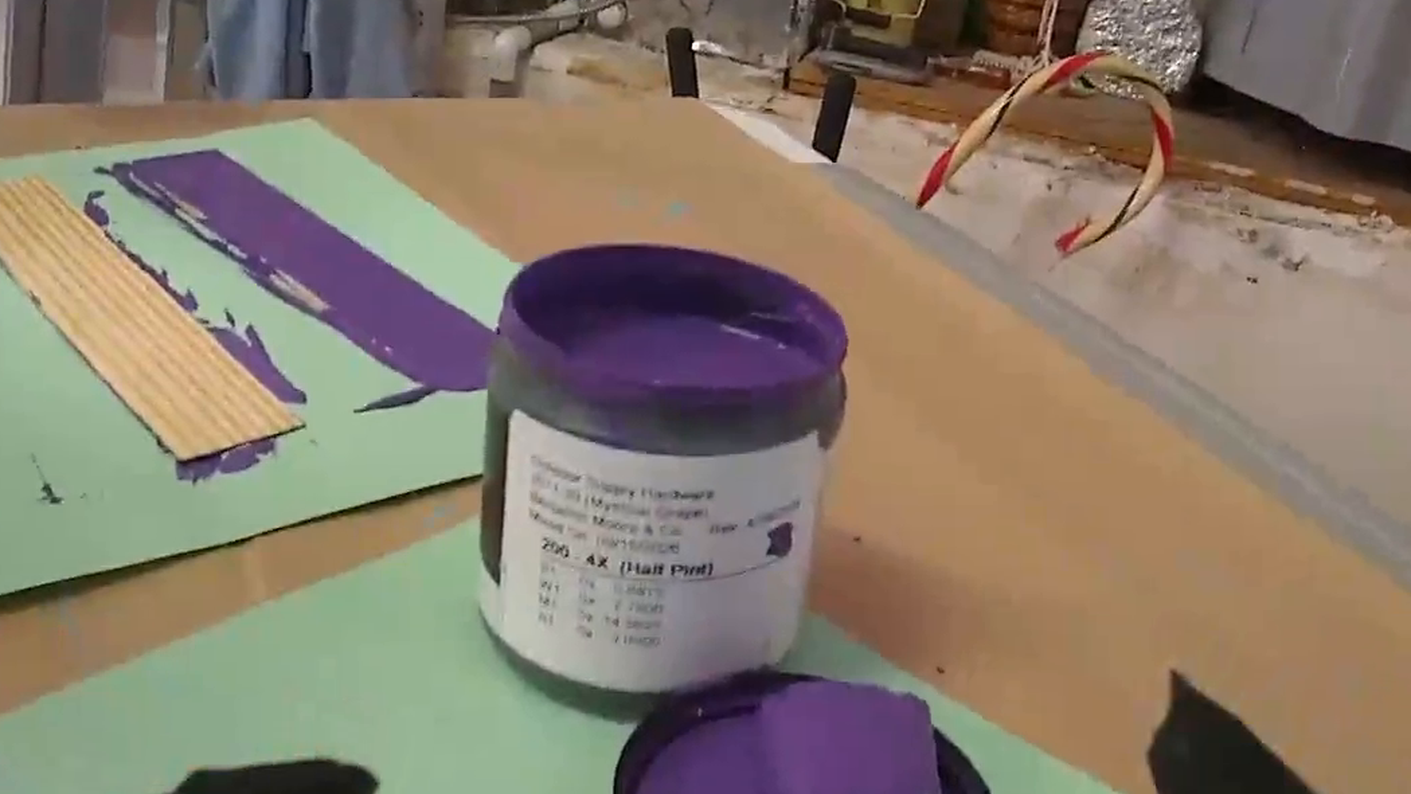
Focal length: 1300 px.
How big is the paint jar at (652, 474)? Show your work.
Actual size ≈ 9.9 cm
Edge pixels: (615, 691), (692, 250)
Size in the image = √((692 - 615)² + (691 - 250)²) = 448 px
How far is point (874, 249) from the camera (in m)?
0.527
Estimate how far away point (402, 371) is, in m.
0.379
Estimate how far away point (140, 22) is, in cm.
153.7
